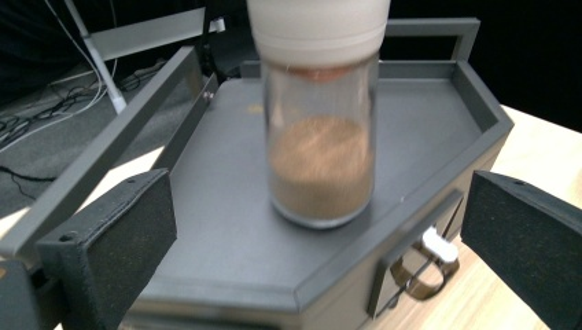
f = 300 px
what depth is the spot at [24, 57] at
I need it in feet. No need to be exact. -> Somewhere near 6 ft.
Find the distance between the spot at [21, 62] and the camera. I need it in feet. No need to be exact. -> It's roughly 7 ft from the lens.
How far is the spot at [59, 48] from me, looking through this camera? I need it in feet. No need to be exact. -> About 7 ft.
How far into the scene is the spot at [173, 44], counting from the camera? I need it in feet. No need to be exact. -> The spot at [173, 44] sits about 8 ft away.
